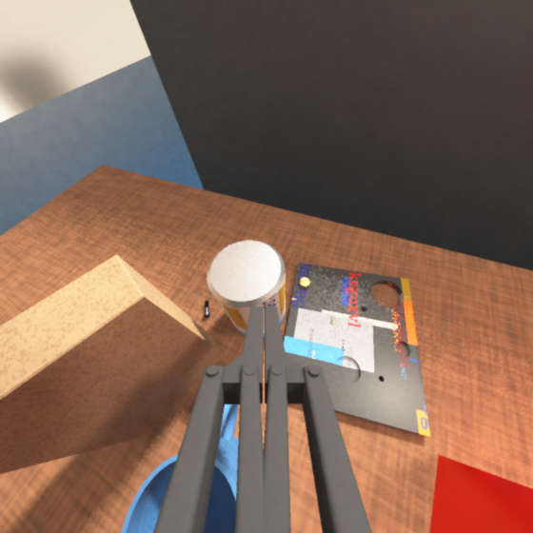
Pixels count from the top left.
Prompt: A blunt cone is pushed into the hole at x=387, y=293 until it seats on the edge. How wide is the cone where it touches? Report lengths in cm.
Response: Approx. 4.0 cm

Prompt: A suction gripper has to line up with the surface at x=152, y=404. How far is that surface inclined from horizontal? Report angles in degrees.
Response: Approx. 90 deg

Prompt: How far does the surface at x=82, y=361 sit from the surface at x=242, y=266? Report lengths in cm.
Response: Approx. 12.2 cm

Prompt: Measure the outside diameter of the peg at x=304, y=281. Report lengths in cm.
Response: Approx. 1.3 cm

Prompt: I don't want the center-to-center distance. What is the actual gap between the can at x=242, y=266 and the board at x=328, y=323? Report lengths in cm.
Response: Approx. 0.5 cm

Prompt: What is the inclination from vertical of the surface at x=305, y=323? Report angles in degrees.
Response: Approx. 90 deg

